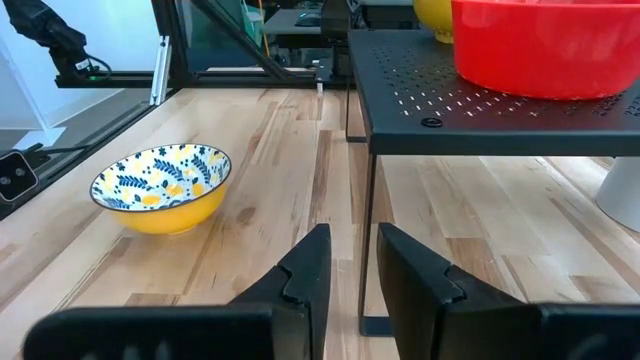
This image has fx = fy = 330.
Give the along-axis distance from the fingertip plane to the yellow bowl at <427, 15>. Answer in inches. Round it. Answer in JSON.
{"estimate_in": 11}
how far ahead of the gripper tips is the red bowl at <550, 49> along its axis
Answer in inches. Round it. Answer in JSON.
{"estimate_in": 4}
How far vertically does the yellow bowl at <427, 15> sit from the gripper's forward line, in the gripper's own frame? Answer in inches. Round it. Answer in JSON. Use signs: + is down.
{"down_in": -4}
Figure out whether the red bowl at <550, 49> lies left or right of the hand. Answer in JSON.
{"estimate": "right"}
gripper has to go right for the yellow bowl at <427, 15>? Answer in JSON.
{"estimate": true}
